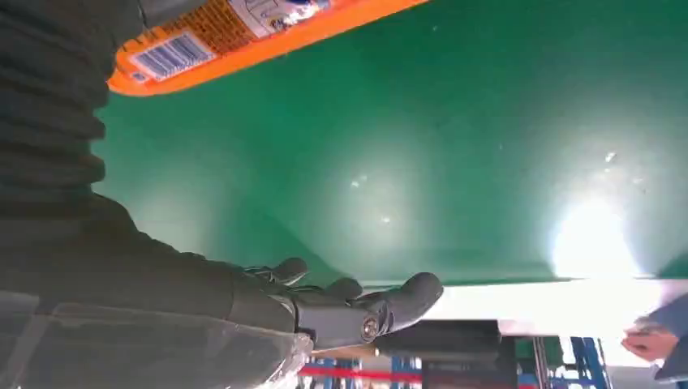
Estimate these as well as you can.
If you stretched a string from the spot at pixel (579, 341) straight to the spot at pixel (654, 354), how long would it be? 64.0 inches
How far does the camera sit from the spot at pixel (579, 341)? 85.4 inches
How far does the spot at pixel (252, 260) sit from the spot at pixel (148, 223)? 6.7 inches
